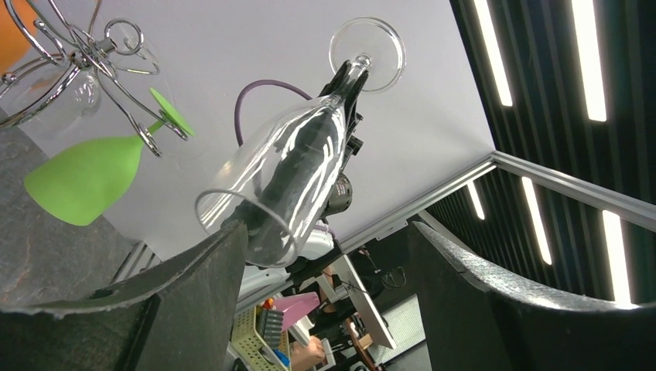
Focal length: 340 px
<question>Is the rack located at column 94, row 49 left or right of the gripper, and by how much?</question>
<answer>left 23.0 centimeters</answer>
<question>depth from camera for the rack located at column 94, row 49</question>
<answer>32.4 centimeters</answer>
